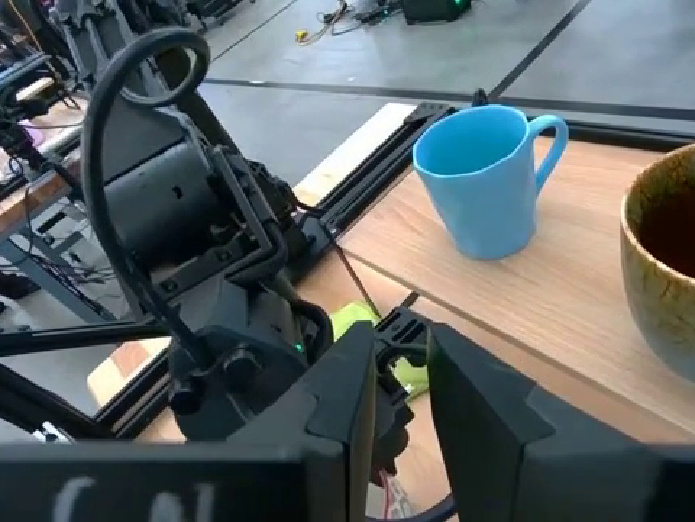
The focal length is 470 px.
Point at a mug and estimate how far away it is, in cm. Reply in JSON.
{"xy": [482, 179], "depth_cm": 32.6}
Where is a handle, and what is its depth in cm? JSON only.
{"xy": [546, 121], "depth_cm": 35.0}
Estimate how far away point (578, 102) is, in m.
2.327
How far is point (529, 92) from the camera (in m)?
2.559
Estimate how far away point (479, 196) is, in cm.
33.8
